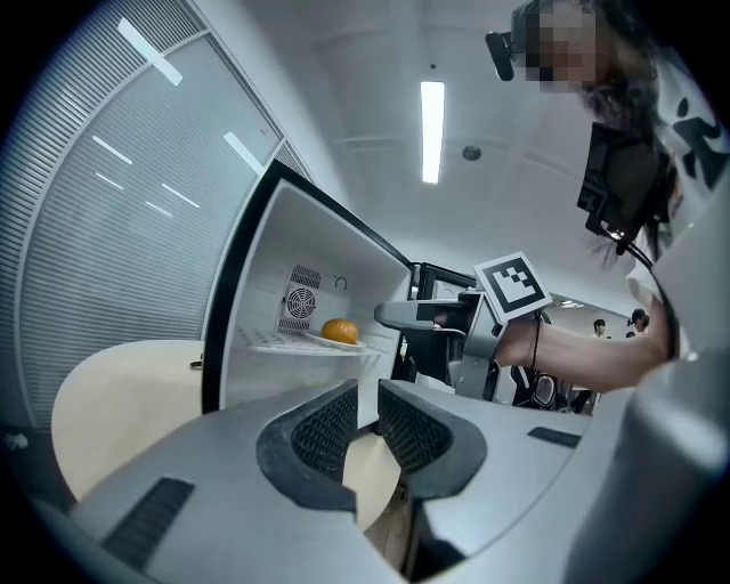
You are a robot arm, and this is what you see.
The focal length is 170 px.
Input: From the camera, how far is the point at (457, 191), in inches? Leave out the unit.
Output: 84.1
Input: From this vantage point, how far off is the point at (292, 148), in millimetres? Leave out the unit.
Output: 1237
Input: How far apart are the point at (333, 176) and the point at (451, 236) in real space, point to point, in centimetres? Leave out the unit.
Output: 198.5
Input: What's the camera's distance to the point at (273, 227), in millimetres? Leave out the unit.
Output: 311
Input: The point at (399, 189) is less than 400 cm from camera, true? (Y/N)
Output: Y
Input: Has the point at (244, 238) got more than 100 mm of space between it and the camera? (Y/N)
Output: Y
